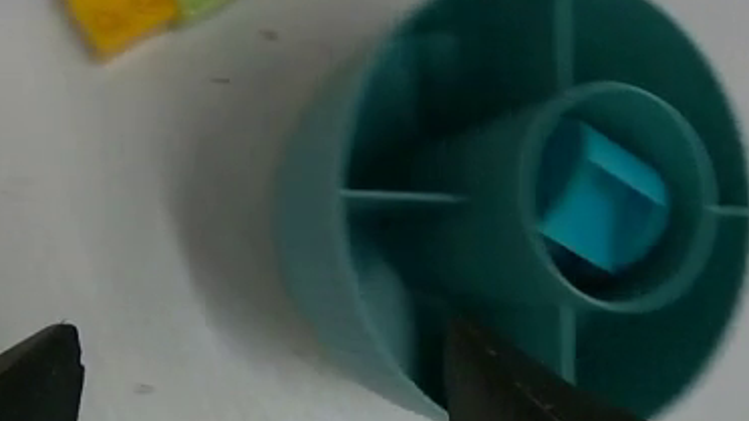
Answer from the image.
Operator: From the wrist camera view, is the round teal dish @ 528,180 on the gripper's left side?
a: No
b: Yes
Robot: a
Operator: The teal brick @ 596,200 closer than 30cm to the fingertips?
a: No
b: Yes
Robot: b
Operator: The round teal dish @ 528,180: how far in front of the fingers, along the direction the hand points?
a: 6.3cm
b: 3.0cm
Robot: a
